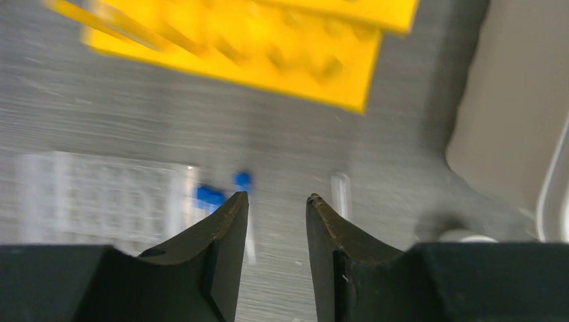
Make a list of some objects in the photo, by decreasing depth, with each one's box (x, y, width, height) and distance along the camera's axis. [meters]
1. clear plastic tube: [331, 171, 22, 50], 0.246 m
2. yellow tube rack: [46, 0, 373, 113], 0.219 m
3. beige plastic bin: [447, 0, 122, 241], 0.149 m

